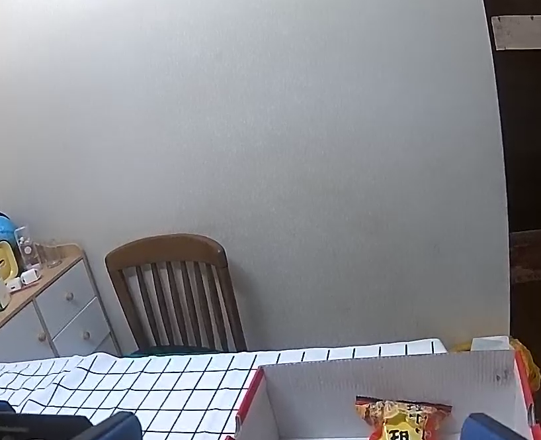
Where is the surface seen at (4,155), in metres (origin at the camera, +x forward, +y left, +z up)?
(1.501, 0.900, 0.250)

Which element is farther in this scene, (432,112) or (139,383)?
(432,112)

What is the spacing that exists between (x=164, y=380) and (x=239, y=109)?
81.9 cm

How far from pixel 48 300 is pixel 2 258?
0.212m

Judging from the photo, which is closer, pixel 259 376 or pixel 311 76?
pixel 259 376

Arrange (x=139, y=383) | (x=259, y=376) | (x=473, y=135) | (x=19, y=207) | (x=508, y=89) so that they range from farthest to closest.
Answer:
(x=508, y=89) → (x=19, y=207) → (x=473, y=135) → (x=139, y=383) → (x=259, y=376)

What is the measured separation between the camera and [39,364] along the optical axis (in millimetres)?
872

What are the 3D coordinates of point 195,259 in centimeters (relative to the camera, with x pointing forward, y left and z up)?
(137.7, 21.2, -10.8)

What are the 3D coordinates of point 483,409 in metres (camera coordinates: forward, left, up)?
(0.464, -0.229, -0.197)

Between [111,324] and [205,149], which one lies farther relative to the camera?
[111,324]

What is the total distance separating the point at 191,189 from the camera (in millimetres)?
1423

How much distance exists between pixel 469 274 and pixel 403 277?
0.649ft

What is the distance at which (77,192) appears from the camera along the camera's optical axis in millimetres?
1492

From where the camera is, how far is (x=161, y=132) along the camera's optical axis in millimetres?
1391

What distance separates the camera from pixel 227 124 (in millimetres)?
1351

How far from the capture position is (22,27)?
1.367 metres

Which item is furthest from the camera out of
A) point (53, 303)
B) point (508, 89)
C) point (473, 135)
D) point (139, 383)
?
point (508, 89)

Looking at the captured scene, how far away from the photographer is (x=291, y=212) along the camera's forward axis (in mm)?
1388

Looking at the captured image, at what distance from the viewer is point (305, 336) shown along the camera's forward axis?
1.495 metres

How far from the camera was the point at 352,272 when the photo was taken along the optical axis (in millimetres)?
1406

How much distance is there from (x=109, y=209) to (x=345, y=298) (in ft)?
2.549

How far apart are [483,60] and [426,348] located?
34.06 inches

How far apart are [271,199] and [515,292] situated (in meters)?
1.524
